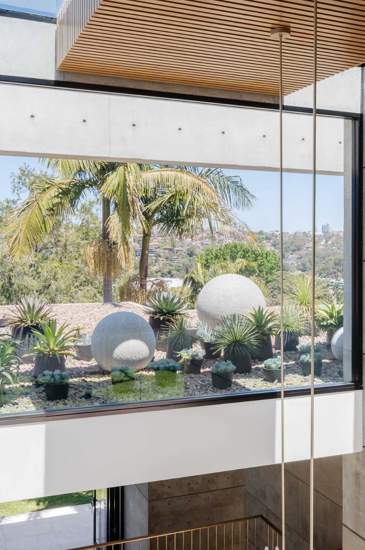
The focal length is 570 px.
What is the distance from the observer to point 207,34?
386 cm

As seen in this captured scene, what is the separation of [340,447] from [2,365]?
10.9ft

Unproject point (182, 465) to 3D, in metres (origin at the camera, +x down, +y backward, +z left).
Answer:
(1.70, -5.20, 0.00)

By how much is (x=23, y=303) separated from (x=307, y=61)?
3119 mm

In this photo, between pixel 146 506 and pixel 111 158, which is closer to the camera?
pixel 111 158

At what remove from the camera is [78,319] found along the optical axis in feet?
16.8

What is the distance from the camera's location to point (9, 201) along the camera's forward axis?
5.02 meters

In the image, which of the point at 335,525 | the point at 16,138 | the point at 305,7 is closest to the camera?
the point at 305,7

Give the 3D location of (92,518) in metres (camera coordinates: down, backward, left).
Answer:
(4.64, -11.11, 1.72)

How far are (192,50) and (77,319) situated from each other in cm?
249

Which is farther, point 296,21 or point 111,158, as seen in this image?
point 111,158

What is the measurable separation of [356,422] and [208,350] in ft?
5.56

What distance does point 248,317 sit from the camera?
5.66 meters

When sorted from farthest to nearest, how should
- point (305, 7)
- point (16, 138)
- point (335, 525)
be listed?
point (335, 525)
point (16, 138)
point (305, 7)

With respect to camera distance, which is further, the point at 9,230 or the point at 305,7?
the point at 9,230

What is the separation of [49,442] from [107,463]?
545 mm

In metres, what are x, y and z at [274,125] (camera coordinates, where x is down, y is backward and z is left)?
(-1.50, -5.67, -0.92)

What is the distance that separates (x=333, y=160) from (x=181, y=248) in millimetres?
1802

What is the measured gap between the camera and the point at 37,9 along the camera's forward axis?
448 cm

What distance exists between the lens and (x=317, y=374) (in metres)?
5.87

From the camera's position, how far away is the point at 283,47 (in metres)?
4.16

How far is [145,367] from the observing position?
5241 millimetres

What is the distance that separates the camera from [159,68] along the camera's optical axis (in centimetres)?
473
